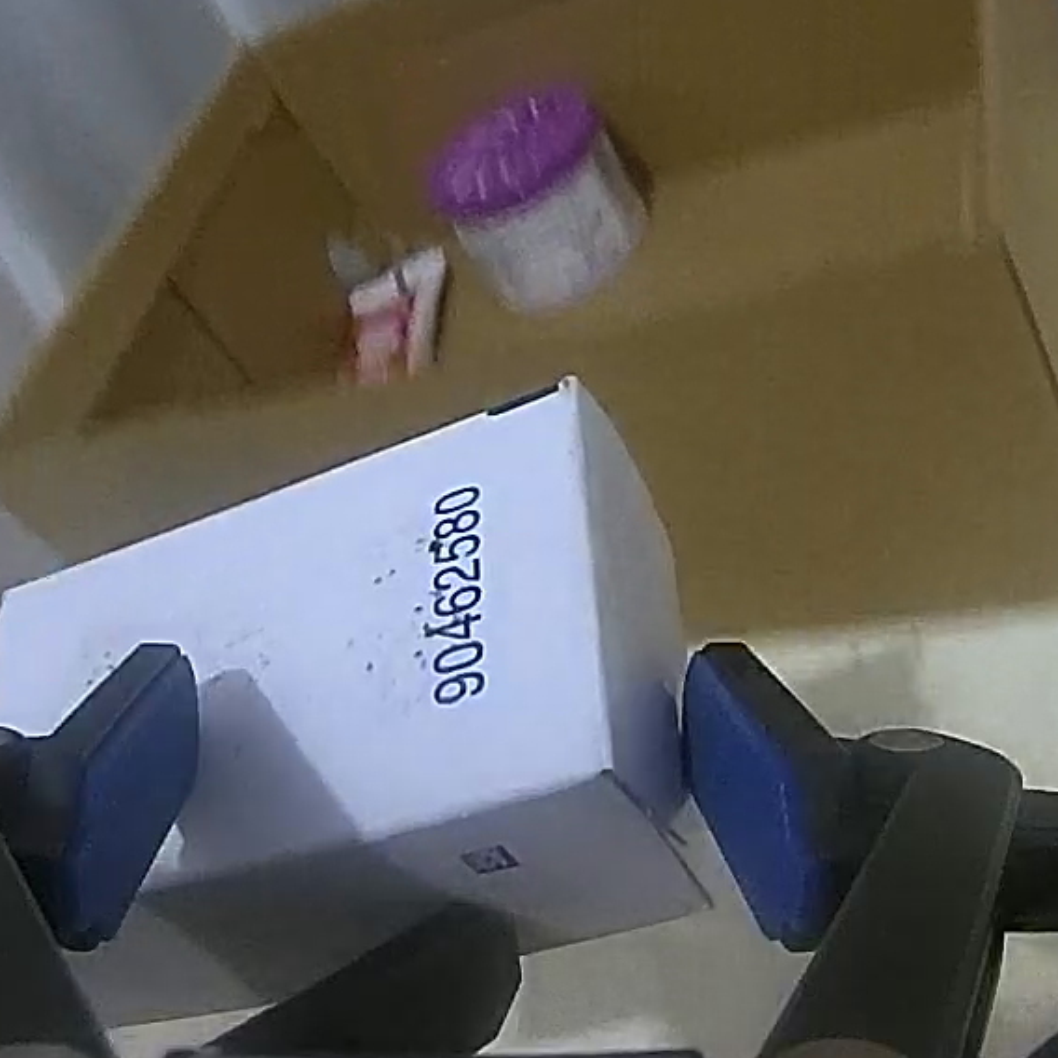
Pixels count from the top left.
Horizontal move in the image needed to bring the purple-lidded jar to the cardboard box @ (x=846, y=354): right.
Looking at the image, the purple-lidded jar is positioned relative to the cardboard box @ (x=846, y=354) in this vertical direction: up.
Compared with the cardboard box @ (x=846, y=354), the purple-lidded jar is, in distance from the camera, farther.
